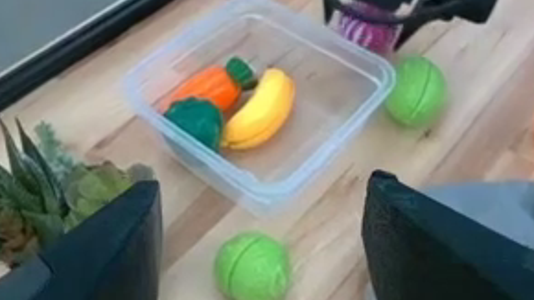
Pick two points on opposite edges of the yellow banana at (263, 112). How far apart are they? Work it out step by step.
Real size ≈ 8.0 cm
Edges: (236, 149), (290, 77)
Apparent size = √((290 − 236)² + (149 − 77)²) = 90 px
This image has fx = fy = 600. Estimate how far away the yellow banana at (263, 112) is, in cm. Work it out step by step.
Distance from the camera = focal length × real size ÷ apparent size = 600 × 8.0 ÷ 90 = 53.3 cm
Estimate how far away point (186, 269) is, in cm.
43.4
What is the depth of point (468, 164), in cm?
49.0
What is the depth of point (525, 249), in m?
0.075
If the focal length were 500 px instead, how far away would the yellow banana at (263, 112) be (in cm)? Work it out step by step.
Distance from the camera = focal length × real size ÷ apparent size = 500 × 8.0 ÷ 90 = 44.4 cm
